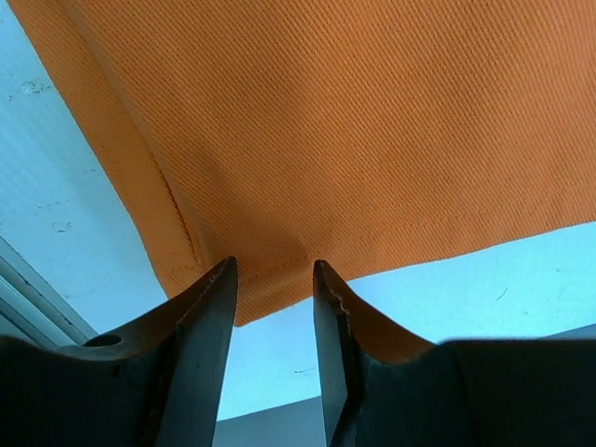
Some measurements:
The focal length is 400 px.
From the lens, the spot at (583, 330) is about 24.4 cm away.
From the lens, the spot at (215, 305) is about 10.7 cm away.
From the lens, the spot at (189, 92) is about 12.5 cm away.
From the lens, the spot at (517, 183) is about 15.7 cm away.
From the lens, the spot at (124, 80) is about 11.9 cm away.
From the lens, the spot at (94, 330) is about 19.3 cm away.
